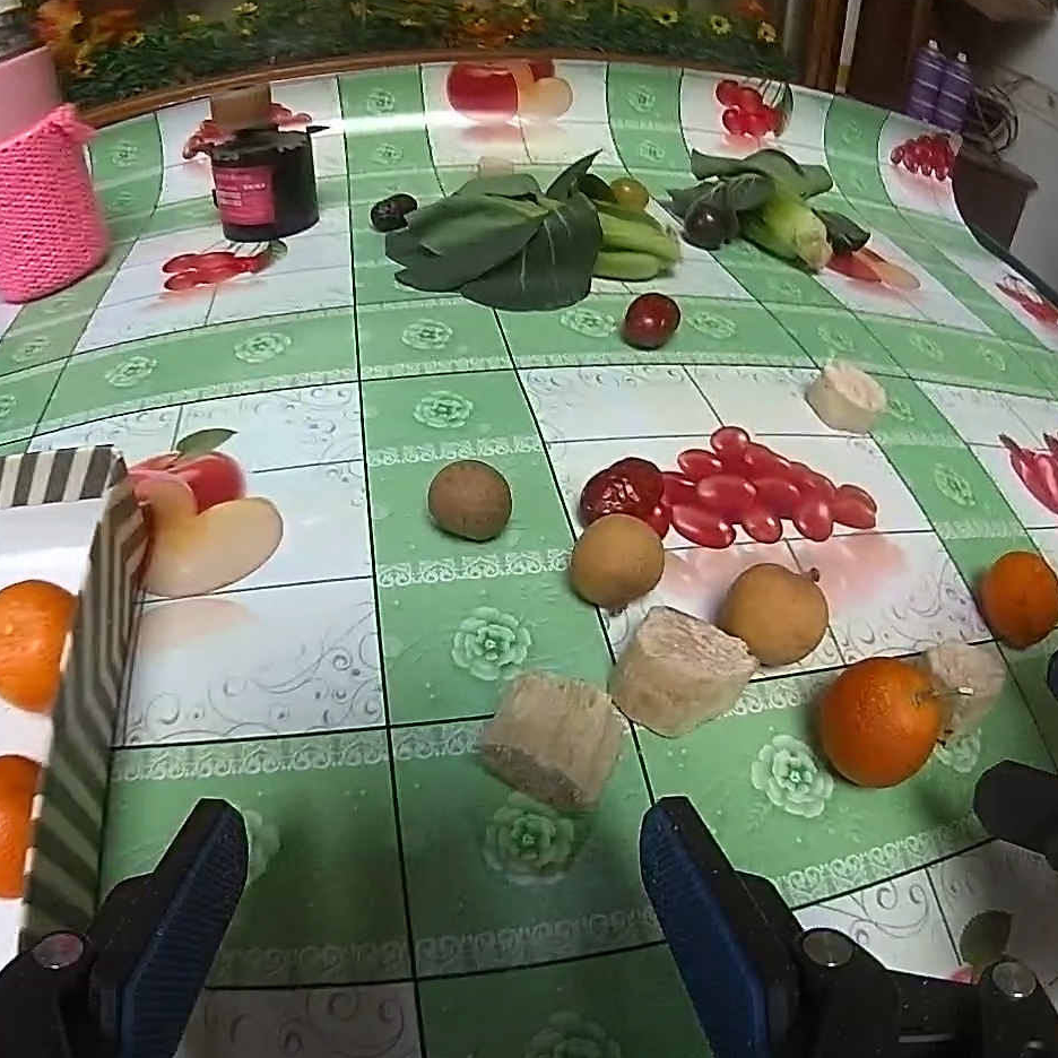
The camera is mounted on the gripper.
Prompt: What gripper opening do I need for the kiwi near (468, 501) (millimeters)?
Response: 23 millimeters.

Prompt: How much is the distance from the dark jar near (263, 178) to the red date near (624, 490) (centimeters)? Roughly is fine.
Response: 27 centimeters.

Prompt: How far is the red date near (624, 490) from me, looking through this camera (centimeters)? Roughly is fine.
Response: 19 centimeters.

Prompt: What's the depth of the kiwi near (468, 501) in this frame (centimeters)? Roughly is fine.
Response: 18 centimeters.

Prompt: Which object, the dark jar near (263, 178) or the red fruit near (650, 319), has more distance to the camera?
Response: The dark jar.

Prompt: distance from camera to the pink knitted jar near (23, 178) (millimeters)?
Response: 256 millimeters.

